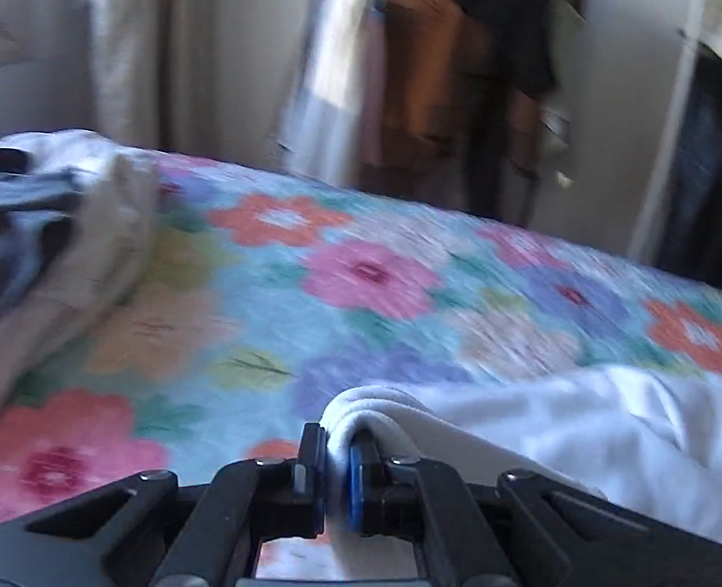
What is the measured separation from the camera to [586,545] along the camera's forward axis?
66mm

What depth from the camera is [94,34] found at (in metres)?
1.031

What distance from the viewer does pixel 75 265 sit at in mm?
385

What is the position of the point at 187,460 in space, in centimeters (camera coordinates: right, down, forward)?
(-11.2, 10.8, 31.7)

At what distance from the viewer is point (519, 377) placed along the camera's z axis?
45.1 cm

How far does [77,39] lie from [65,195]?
3.861 feet

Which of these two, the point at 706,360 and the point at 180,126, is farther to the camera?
the point at 180,126

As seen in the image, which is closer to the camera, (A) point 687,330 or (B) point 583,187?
(A) point 687,330

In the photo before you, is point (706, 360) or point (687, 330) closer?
point (706, 360)

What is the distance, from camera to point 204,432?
0.342 m

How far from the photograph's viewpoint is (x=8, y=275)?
0.323m

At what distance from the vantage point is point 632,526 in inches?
2.83

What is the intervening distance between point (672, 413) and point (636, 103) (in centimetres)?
108.8

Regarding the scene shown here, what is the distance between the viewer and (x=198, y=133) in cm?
138.4

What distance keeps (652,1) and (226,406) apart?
4.381ft

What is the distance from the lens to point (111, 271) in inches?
17.26

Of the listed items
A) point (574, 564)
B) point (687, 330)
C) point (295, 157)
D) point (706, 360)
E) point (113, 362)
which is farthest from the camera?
point (295, 157)

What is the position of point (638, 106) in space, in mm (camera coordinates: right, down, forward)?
(714, -480, 1152)

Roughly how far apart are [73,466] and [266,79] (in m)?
1.300

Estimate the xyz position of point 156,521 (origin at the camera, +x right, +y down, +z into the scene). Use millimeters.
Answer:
(-34, 38, 77)

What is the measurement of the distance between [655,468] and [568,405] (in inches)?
3.43

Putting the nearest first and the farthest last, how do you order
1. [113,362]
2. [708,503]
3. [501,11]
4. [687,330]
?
[708,503] → [113,362] → [687,330] → [501,11]

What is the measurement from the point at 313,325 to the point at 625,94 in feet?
3.687
